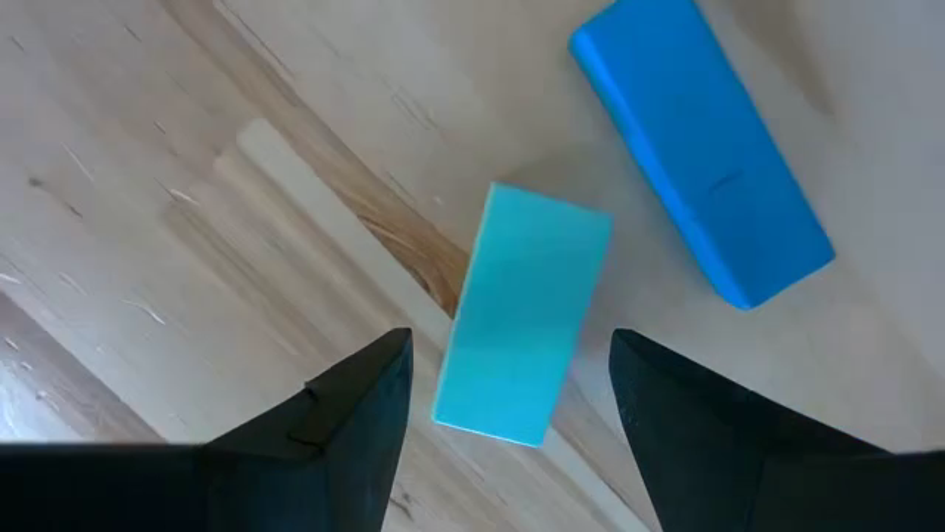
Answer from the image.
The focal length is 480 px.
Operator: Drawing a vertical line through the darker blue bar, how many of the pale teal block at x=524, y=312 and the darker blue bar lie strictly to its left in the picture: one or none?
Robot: One
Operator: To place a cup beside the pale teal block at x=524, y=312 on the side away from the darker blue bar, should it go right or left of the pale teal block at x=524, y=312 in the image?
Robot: Left
